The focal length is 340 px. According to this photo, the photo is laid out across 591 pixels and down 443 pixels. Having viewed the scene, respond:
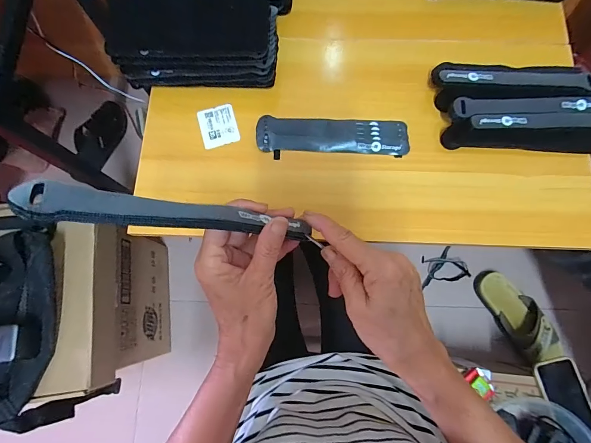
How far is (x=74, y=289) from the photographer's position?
1.828 ft

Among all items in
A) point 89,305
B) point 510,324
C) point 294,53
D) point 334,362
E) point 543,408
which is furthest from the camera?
point 510,324

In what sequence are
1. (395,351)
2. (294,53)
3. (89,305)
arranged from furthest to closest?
(89,305)
(294,53)
(395,351)

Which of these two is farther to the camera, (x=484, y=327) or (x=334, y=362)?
(x=484, y=327)

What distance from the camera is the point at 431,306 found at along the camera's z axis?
88.5cm

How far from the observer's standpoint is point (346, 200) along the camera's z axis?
0.431 m

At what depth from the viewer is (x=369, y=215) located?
0.426 meters

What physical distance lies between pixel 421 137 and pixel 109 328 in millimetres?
596

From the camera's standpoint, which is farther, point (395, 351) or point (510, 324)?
point (510, 324)

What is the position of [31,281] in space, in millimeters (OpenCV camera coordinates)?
(-416, 94, 537)

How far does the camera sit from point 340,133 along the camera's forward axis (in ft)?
1.473

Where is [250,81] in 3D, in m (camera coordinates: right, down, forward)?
(-0.061, -0.192, 0.461)

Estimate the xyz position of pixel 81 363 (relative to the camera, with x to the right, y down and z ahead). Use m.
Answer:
(-0.332, 0.221, 0.529)

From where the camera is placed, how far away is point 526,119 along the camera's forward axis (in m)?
0.408

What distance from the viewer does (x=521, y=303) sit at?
0.825 metres

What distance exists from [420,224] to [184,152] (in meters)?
0.321

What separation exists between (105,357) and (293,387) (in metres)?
0.367

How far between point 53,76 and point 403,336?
123.7cm

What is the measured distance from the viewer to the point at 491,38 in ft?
1.566

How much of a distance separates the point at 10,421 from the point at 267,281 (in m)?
0.516

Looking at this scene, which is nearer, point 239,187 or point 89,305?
point 239,187

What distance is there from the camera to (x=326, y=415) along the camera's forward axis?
0.323 meters

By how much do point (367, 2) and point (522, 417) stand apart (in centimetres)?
79.5
